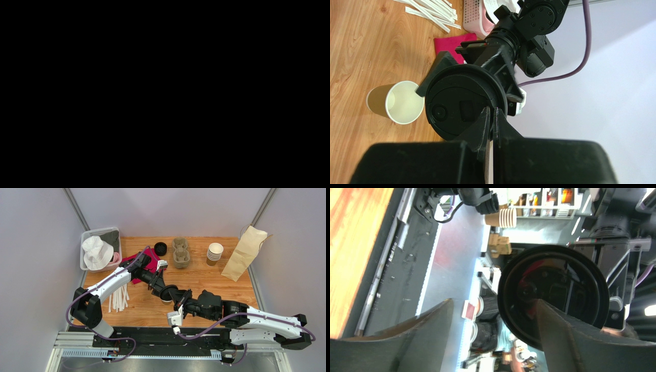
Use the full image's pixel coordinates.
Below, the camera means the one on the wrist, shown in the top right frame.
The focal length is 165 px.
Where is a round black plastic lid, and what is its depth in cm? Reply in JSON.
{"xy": [460, 103], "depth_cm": 15.5}
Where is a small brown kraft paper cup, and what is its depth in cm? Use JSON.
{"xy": [398, 101], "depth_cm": 38.9}
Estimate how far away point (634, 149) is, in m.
0.600
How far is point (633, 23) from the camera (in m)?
0.685
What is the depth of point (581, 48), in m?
0.752
